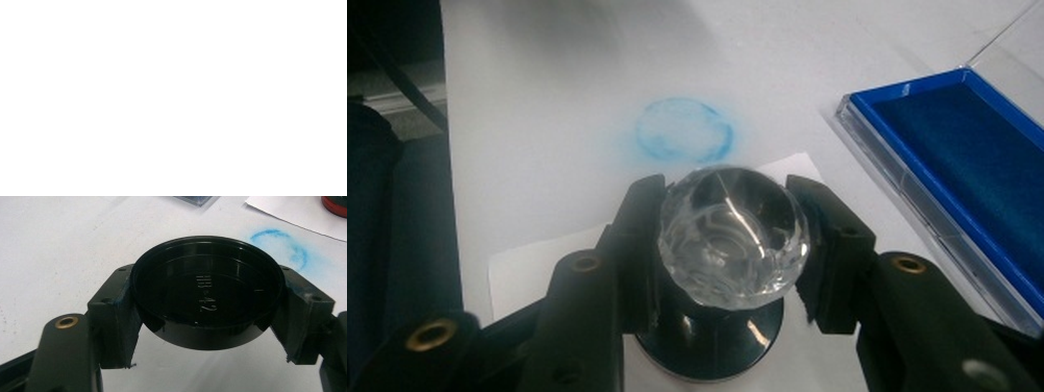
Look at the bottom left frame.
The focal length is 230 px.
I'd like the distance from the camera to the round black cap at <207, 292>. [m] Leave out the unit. 0.101
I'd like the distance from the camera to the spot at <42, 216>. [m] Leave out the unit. 0.252
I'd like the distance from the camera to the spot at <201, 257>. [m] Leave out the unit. 0.108
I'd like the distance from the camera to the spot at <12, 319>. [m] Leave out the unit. 0.186
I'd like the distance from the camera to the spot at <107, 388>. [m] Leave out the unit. 0.143
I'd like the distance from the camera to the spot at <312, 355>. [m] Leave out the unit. 0.076
